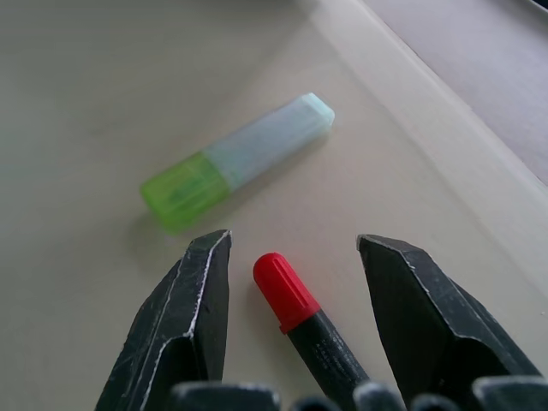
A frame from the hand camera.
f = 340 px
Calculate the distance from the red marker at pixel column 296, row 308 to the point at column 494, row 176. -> 13.3 centimeters
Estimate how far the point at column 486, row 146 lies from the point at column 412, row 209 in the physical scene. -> 6.7 centimeters
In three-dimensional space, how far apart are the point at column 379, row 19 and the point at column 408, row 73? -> 4.9 centimeters
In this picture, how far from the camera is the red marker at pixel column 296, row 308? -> 12.9 centimeters
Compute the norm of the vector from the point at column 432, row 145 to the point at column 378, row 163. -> 3.6 centimeters
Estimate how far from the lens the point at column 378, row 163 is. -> 17.4 centimeters
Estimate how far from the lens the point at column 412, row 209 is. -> 16.5 centimeters
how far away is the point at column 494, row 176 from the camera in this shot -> 17.9 centimeters
